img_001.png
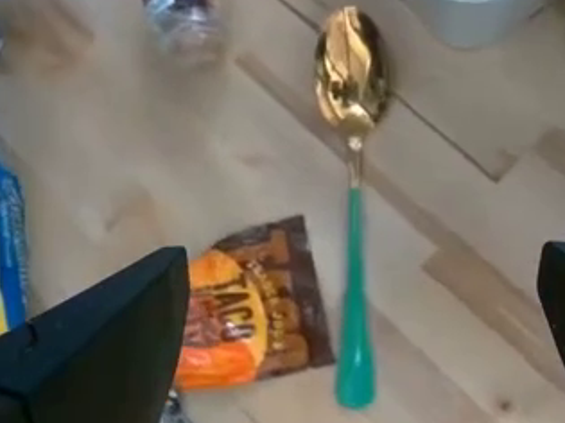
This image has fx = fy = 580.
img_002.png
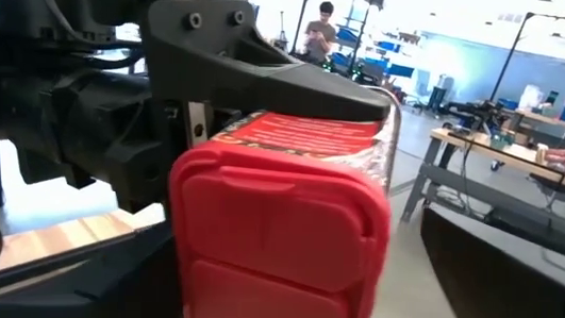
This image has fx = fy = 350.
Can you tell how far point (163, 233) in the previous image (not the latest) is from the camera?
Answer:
33.5cm
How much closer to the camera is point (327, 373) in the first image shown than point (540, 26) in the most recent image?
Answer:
280.2cm
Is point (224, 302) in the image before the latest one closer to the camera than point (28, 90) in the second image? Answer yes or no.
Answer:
no
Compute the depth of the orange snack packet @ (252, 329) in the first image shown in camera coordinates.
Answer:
31.2cm
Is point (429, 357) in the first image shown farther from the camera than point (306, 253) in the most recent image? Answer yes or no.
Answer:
yes
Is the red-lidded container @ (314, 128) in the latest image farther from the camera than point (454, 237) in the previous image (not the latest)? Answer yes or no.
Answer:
no
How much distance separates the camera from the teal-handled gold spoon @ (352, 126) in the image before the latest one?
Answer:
30.2cm
